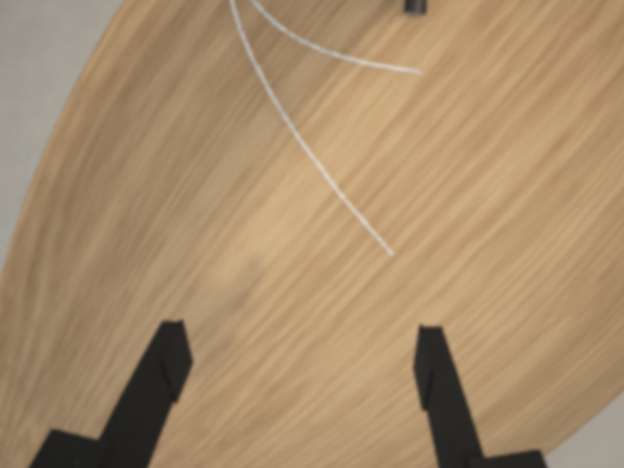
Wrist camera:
Depth-wise, of the spot at pixel (546, 242) and the spot at pixel (188, 455), the nearer is the spot at pixel (546, 242).
In camera coordinates, the spot at pixel (558, 75) has a depth of 31 cm.
Relative to the camera, the spot at pixel (285, 208) sits at a depth of 37 cm.
Along the camera's viewing axis, the spot at pixel (364, 80) is 33 cm out.
The spot at pixel (608, 88) has a depth from the camera of 31 cm.
A straight line from the spot at pixel (188, 455) to the spot at pixel (184, 101) would be 48 cm long.
